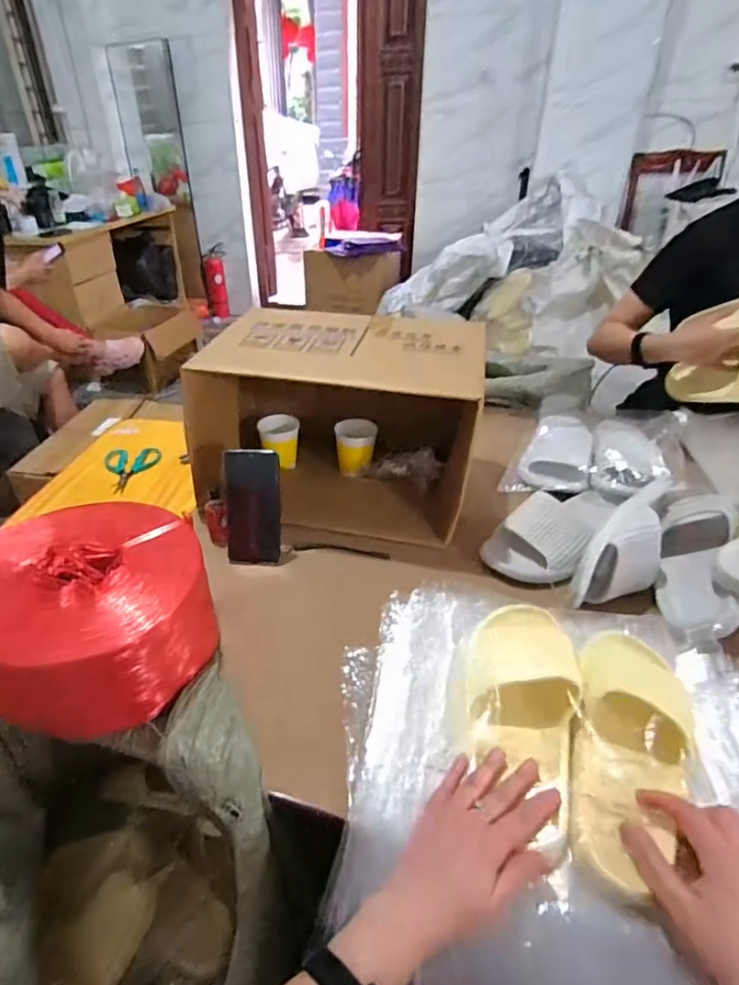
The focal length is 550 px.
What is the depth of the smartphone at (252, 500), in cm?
79.0
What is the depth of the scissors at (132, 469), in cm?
106.0
